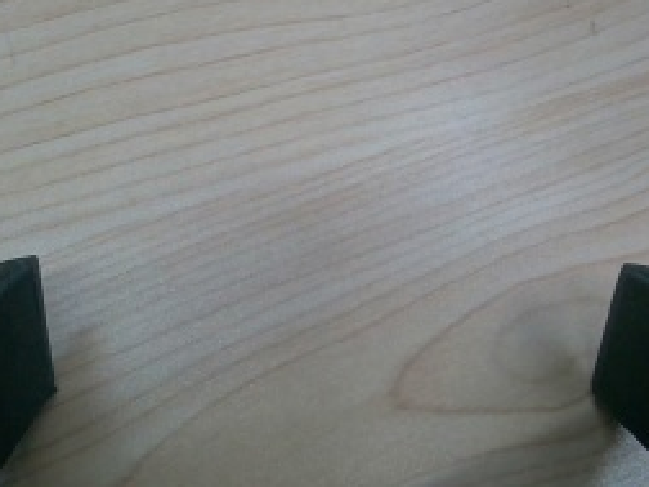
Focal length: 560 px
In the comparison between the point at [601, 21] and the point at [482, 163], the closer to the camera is the point at [482, 163].
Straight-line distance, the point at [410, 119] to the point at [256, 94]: three centimetres.
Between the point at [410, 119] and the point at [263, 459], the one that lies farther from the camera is the point at [410, 119].
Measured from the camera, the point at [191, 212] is eleven centimetres away.
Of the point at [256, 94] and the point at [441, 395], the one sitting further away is the point at [256, 94].
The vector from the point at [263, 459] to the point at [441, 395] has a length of three centimetres.
